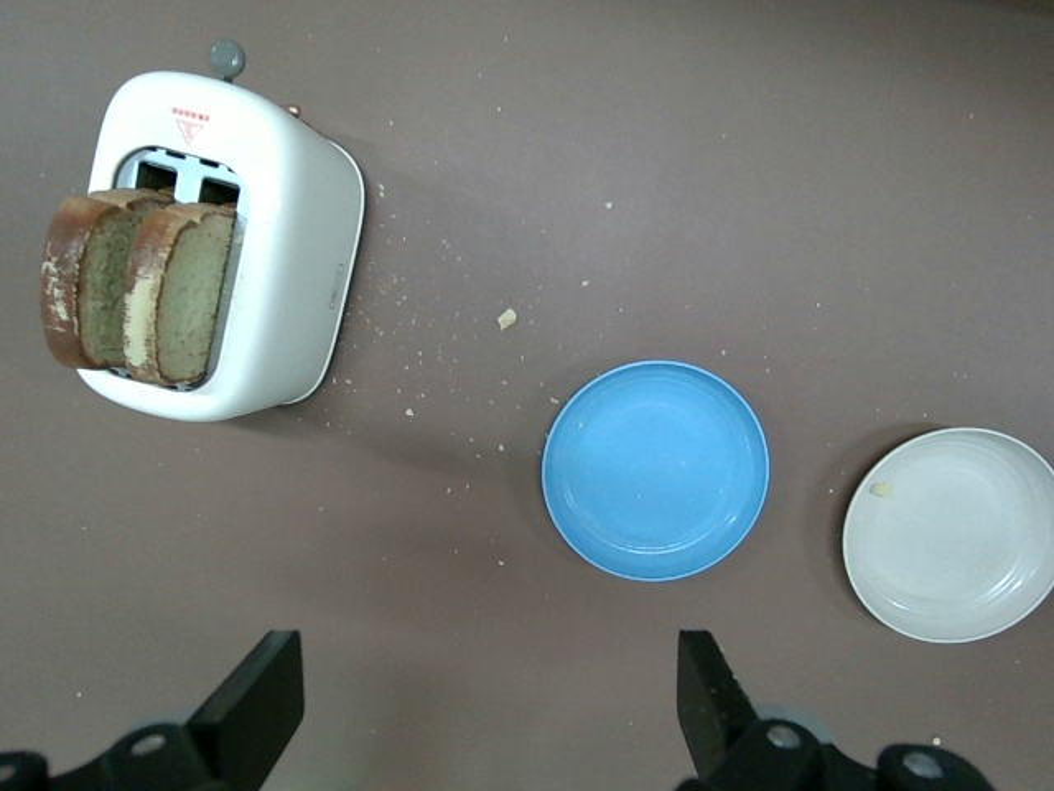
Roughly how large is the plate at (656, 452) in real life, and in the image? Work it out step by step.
Physical size: about 19.8 cm
Opposite edges: (542, 471), (768, 471)
Size in the image = 768 - 542 = 226 px
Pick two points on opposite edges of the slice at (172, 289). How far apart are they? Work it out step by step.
Physical size: about 10.3 cm
Opposite edges: (156, 382), (188, 205)
Size in the image = sqrt((188 - 156)^2 + (382 - 205)^2) = 180 px
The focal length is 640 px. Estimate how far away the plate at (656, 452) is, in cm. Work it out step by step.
Distance from the camera = focal length * physical size / size in the image = 640 * 19.8 / 226 = 56.1 cm
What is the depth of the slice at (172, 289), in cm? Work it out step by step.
Distance from the camera = focal length * physical size / size in the image = 640 * 10.3 / 180 = 36.6 cm
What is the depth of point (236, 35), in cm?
53.8
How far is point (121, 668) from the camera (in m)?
0.62
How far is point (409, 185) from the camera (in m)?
0.55
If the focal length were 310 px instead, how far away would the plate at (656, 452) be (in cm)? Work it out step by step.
Distance from the camera = focal length * physical size / size in the image = 310 * 19.8 / 226 = 27.2 cm
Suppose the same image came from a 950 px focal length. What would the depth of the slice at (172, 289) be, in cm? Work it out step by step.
Distance from the camera = focal length * physical size / size in the image = 950 * 10.3 / 180 = 54.4 cm
